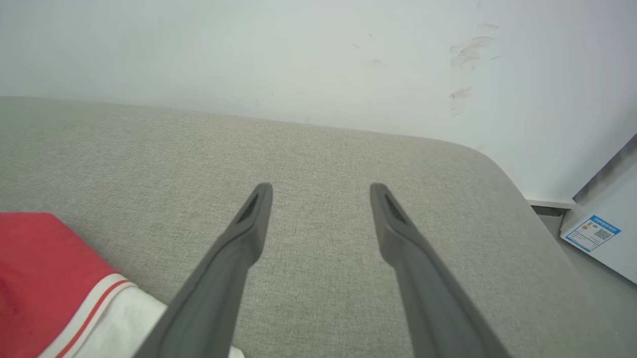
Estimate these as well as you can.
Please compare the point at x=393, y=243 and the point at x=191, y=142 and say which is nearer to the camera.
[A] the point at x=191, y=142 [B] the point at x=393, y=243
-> [B] the point at x=393, y=243
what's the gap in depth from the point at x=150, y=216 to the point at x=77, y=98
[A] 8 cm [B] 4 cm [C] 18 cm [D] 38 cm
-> [D] 38 cm
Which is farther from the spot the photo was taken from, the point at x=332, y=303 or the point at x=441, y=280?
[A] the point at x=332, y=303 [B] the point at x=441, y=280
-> [A] the point at x=332, y=303
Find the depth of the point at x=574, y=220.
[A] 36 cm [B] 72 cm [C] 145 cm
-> [B] 72 cm
